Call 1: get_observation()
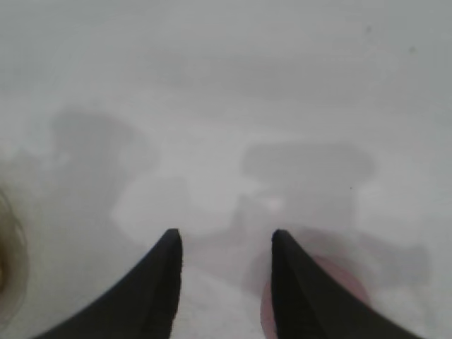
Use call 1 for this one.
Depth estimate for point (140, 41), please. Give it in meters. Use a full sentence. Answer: The distance between the camera and point (140, 41) comes out to 0.309 metres.
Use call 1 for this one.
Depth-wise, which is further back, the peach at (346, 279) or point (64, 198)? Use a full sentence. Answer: Comparing point (64, 198) and the peach at (346, 279), the more distant object is point (64, 198).
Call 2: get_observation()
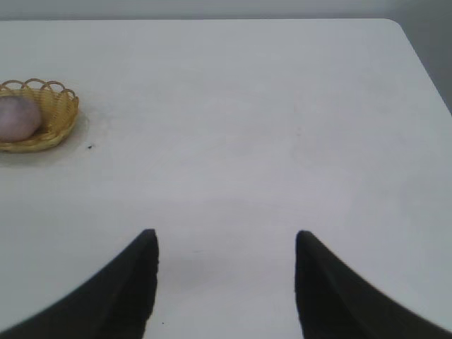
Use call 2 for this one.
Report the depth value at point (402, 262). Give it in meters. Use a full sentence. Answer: By my estimate, point (402, 262) is 0.334 metres from the camera.
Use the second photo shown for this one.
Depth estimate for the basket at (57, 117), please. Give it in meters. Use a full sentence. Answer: The basket at (57, 117) lies at roughly 0.446 metres from the camera.
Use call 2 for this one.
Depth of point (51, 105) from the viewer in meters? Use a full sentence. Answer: The distance between the camera and point (51, 105) comes out to 0.459 metres.
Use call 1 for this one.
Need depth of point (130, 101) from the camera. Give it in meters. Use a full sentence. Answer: By my estimate, point (130, 101) is 0.303 metres from the camera.
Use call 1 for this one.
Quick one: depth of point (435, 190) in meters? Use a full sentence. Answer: Along the camera's viewing axis, point (435, 190) is 0.241 metres out.
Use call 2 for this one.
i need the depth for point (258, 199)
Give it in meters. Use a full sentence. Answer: The depth of point (258, 199) is 0.384 metres.
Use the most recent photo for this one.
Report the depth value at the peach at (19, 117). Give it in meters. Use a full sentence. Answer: The camera sees the peach at (19, 117) at a depth of 0.410 metres.
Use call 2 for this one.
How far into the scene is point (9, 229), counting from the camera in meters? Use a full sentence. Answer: Measured from the camera, point (9, 229) is 0.366 metres away.
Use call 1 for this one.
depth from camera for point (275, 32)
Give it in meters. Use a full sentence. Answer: The distance between the camera and point (275, 32) comes out to 0.282 metres.
